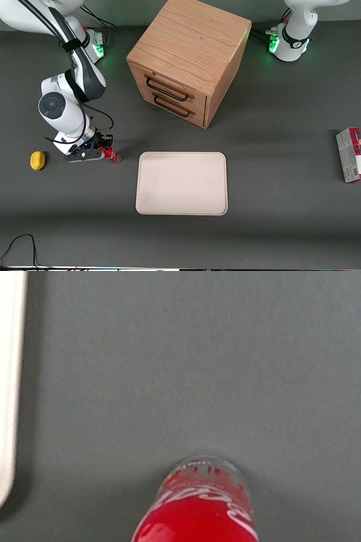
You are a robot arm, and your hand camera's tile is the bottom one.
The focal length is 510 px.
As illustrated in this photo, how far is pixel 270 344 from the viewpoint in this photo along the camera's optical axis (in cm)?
29.6

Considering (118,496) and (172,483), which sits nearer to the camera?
(172,483)

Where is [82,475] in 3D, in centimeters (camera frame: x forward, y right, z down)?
(30.7, -5.8, 4.1)

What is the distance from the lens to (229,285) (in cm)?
29.6

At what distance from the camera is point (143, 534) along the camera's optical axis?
18.6cm

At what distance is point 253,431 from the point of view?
299 millimetres

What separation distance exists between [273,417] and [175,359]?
0.218ft

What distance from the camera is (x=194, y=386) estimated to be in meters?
0.300

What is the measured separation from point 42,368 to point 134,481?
0.280ft

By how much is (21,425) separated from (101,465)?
0.173 ft

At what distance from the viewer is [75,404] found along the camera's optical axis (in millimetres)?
305

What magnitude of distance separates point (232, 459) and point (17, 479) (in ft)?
0.424

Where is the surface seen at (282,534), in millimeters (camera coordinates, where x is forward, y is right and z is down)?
(300, 62, 77)

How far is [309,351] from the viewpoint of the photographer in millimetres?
294

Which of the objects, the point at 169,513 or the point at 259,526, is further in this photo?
the point at 259,526

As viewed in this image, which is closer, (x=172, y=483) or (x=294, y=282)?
(x=172, y=483)

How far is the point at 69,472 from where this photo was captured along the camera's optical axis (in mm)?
307

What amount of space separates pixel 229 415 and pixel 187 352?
1.74 inches

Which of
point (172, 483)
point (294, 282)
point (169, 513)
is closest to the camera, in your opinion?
point (169, 513)

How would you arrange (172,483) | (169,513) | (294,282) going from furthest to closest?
1. (294,282)
2. (172,483)
3. (169,513)

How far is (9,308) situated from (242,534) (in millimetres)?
199

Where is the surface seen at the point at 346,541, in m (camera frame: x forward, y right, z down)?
(0.298, 0.101, 0.082)

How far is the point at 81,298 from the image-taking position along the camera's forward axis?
0.990ft
